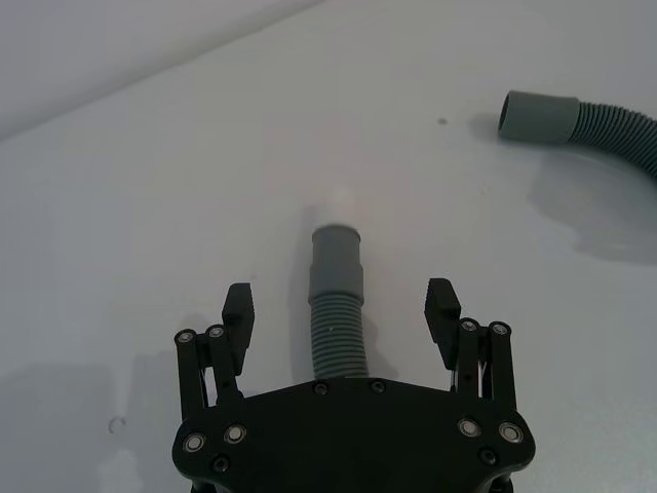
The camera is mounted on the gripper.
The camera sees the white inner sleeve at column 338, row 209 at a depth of 0.234 m.
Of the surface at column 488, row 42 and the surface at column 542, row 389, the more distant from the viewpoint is the surface at column 488, row 42.
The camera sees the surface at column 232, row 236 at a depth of 0.231 m.
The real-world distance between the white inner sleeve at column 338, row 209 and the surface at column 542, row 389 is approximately 0.137 m.
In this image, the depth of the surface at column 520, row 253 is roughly 0.226 m.
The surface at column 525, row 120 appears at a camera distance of 0.252 m.
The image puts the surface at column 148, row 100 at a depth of 0.291 m.
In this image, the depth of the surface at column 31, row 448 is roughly 0.175 m.
